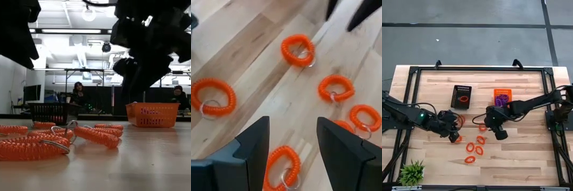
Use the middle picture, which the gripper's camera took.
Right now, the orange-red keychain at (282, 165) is 0.13 metres from the gripper tips.
